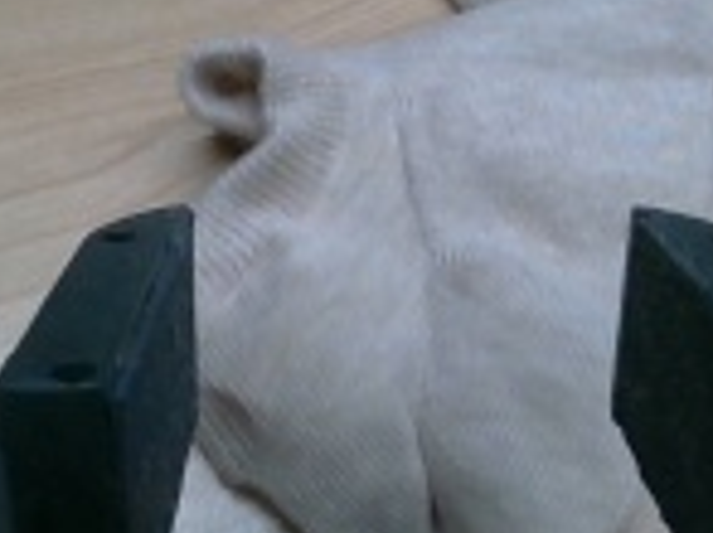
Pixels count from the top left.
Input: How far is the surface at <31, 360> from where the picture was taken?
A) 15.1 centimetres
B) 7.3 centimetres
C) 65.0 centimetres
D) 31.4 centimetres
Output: B)
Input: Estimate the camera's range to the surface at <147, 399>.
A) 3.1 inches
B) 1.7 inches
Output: A)
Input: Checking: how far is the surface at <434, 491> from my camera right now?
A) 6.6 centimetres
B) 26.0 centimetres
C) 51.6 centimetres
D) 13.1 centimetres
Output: D)
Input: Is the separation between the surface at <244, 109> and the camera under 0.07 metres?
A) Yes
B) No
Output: B)
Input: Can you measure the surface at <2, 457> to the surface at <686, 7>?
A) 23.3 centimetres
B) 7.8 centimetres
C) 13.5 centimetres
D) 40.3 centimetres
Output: C)
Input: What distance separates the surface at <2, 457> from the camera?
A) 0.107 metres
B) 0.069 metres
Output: B)
